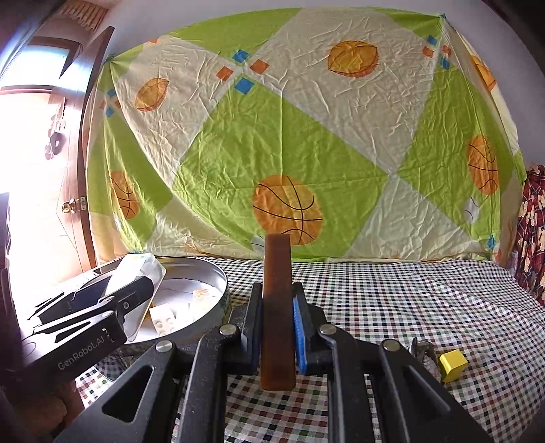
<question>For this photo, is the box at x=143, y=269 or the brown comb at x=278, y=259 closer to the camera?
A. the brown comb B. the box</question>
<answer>A</answer>
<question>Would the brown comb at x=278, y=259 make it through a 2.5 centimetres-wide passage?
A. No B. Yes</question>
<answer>B</answer>
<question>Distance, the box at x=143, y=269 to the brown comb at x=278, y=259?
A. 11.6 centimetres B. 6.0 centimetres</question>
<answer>A</answer>
